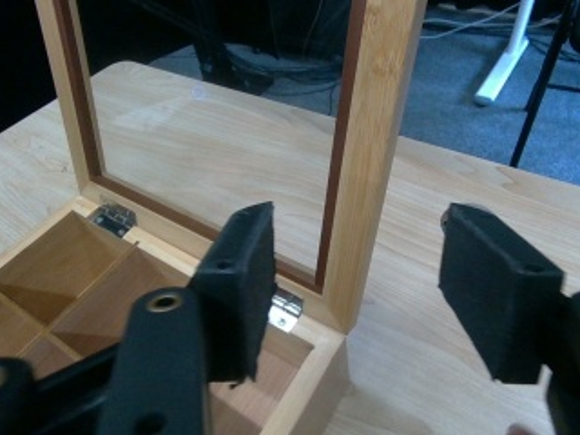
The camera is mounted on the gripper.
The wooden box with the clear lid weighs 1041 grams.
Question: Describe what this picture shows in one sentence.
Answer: A black two-fingered gripper is positioned around the raised, clear-paneled lid of a compartmented wooden box on a light wood table.

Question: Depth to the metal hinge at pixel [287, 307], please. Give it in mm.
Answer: 214

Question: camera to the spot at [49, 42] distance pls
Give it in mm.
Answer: 249

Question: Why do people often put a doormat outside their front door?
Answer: A doormat lets people wipe dirt and water off their shoes before they go inside.

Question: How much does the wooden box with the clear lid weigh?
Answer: The wooden box weighs 1041 grams.

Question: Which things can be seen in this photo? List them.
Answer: In view are a wooden box with compartments and an open clear-paneled lid, metal hinges, black gripper fingers, a light wood table, a blue-grey carpet, cables and a white stand leg.

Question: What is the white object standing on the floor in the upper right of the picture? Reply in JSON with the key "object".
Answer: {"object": "white leg of a stand or table"}

